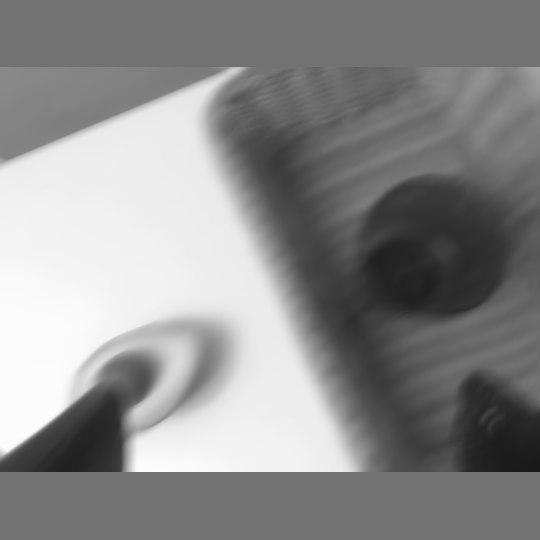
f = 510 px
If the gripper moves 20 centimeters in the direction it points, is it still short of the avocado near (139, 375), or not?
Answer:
no
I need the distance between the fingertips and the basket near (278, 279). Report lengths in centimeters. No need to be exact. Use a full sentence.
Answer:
From the fingertips, the distance to the basket near (278, 279) comes to 18 centimeters.
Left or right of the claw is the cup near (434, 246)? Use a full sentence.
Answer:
Relative to the end effector, the cup near (434, 246) falls on the right.
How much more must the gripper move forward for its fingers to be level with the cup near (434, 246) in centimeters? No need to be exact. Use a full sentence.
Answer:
The along-axis distance from the fingertips to the cup near (434, 246) works out to 22 centimeters.
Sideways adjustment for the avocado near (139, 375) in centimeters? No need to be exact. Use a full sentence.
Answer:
I need to move sideways to line up with the avocado near (139, 375), and the move is 9 centimeters to the left.
